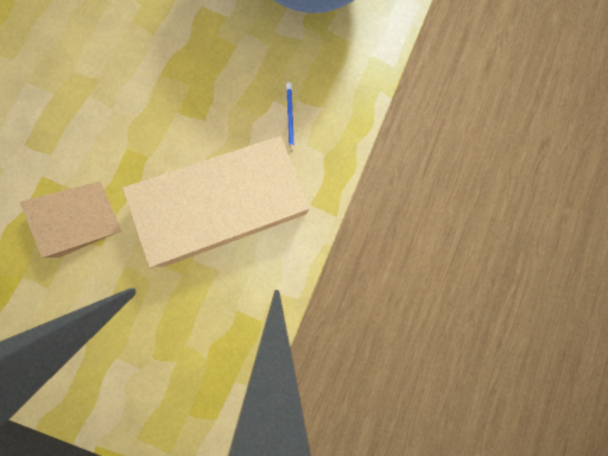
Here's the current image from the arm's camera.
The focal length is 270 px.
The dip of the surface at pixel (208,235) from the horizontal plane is 0°.
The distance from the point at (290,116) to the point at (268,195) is 0.140 metres.
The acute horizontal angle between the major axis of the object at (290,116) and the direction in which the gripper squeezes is 86°.
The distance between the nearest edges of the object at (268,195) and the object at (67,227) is 0.039 metres.
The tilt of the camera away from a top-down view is 8°.
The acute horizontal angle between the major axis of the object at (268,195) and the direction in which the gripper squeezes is 22°.
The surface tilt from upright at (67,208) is 72°.
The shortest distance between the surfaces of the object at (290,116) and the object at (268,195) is 0.013 metres.
